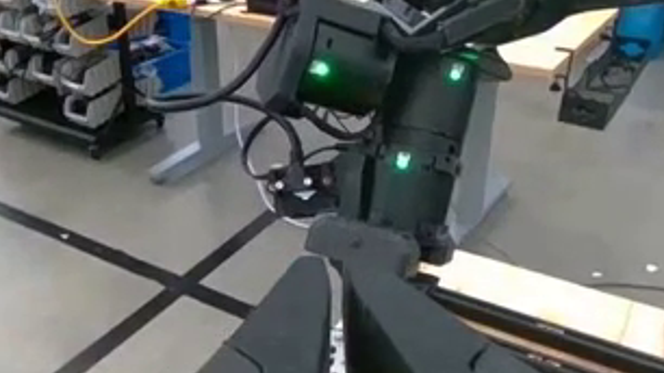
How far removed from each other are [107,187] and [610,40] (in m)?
1.97

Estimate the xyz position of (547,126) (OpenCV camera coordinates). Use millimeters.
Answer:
(1011, -284, 3408)

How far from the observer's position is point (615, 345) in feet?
2.60

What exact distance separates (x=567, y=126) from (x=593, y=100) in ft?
4.57

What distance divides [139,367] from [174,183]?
3.601 feet

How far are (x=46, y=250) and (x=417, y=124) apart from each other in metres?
2.26

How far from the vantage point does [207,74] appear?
298.7 centimetres

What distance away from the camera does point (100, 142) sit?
3080mm

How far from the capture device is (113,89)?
3.08 meters

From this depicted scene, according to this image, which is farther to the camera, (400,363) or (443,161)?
(443,161)

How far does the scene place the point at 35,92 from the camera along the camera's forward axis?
10.639ft

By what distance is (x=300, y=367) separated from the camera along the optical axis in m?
0.07

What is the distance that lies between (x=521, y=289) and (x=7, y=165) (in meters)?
2.69

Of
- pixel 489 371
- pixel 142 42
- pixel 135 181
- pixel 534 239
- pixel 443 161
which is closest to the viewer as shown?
pixel 489 371

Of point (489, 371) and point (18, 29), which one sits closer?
point (489, 371)

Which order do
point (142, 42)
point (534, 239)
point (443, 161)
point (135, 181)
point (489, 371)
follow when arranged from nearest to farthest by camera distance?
point (489, 371) < point (443, 161) < point (534, 239) < point (135, 181) < point (142, 42)

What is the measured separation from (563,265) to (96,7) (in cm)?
205.9

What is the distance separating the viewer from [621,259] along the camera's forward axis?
2.48m

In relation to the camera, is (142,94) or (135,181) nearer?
(135,181)

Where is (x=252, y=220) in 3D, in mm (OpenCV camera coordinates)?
(-304, 126, 2639)

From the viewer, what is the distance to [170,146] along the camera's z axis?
3.21m

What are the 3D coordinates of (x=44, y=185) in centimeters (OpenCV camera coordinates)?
(-120.4, -0.5, 284.2)

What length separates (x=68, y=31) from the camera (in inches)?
106.36
